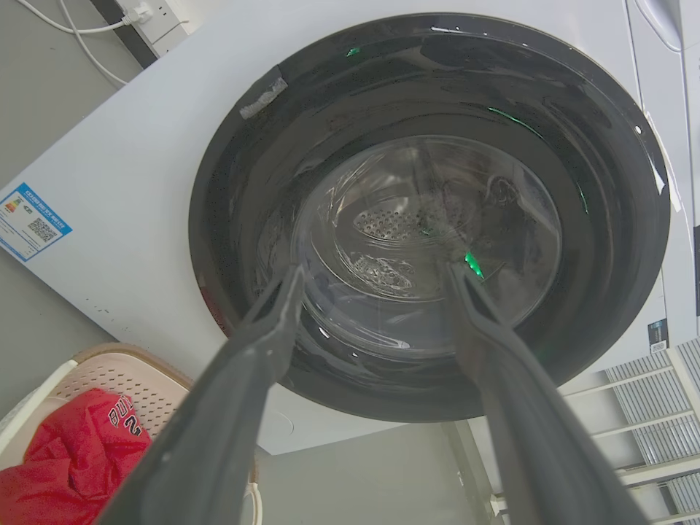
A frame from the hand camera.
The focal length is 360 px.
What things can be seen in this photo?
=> A white washing machine with a dark round door, a basket holding red fabric, a power strip with white cables, a pale rack and two dark gripper fingers.
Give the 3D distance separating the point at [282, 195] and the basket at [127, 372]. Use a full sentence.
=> The direct distance between the point at [282, 195] and the basket at [127, 372] works out to 31.1 cm.
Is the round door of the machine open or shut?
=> Shut
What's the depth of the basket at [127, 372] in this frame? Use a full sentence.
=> In this image, the depth of the basket at [127, 372] is roughly 47.1 cm.
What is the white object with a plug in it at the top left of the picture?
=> A power strip
